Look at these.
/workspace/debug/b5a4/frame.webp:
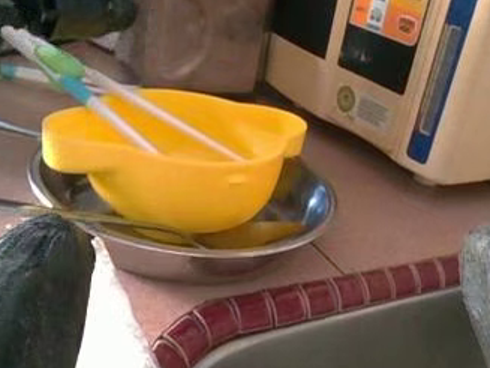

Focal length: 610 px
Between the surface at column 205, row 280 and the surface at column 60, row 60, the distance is 13.2 cm.
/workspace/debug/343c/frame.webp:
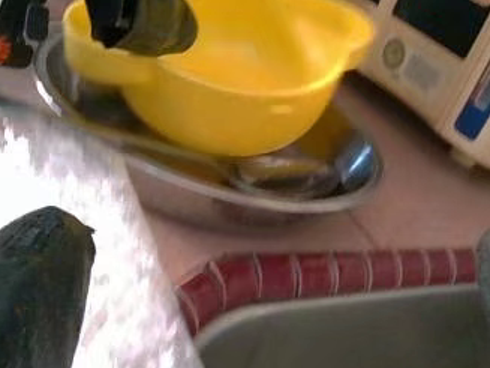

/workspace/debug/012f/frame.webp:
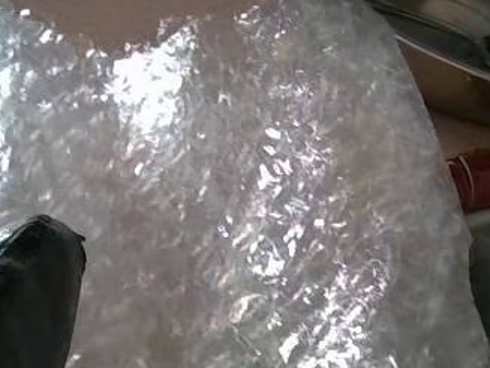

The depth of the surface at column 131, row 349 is 10.1 cm.
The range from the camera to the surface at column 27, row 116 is 13.7 cm.
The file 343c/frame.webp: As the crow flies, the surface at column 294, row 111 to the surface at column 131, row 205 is 10.7 cm.
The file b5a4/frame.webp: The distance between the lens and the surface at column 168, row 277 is 27.6 cm.
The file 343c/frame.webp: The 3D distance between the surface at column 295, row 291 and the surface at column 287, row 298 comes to 0.5 cm.
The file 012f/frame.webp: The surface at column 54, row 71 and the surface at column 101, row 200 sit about 4.5 cm from each other.
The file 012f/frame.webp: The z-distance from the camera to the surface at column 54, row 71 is 15.0 cm.
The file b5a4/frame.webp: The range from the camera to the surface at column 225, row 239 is 30.5 cm.
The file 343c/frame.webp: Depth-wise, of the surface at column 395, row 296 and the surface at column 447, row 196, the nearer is the surface at column 395, row 296.
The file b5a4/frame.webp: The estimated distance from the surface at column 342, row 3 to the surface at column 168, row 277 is 27.3 cm.
